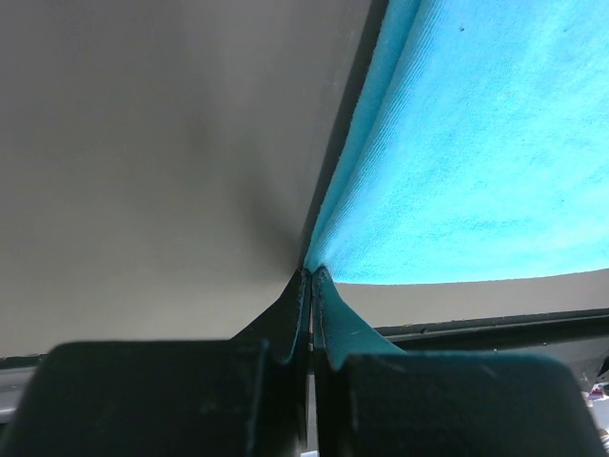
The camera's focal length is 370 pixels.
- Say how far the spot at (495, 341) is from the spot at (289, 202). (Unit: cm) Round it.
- 22 cm.
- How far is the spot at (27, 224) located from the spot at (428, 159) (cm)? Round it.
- 12 cm.
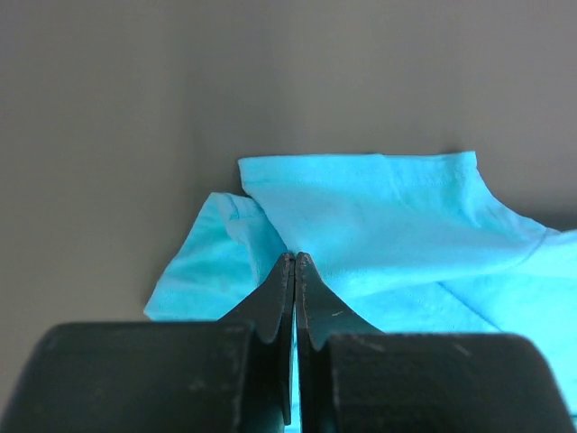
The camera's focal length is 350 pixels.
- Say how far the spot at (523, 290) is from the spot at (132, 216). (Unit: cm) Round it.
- 27 cm.
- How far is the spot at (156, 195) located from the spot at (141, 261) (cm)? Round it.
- 4 cm.
